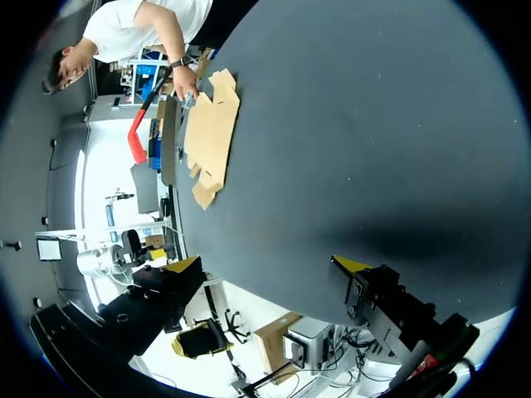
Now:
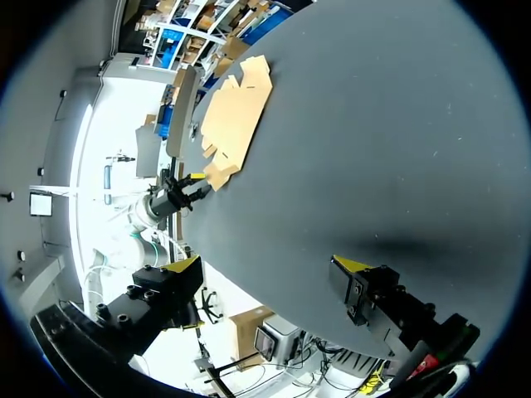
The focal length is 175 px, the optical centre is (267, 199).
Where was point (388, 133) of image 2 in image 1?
[330, 81]
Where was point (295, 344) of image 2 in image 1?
[326, 345]
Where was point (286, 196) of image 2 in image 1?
[259, 178]
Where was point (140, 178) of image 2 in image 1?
[143, 214]
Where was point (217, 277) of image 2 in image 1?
[237, 296]
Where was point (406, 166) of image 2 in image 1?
[355, 100]
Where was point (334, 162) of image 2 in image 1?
[290, 128]
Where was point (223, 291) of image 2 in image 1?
[246, 309]
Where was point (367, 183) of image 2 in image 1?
[324, 133]
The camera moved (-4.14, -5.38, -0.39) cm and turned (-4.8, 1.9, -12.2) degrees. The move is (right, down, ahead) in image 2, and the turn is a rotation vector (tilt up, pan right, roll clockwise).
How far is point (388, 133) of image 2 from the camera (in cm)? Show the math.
Same point in image 1: (330, 81)
Lens distortion: too large to triangulate
Depth ≈ 15.0 cm
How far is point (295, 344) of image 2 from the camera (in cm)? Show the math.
Same point in image 1: (326, 345)
Lens distortion: too large to triangulate
Depth ≈ 86.8 cm
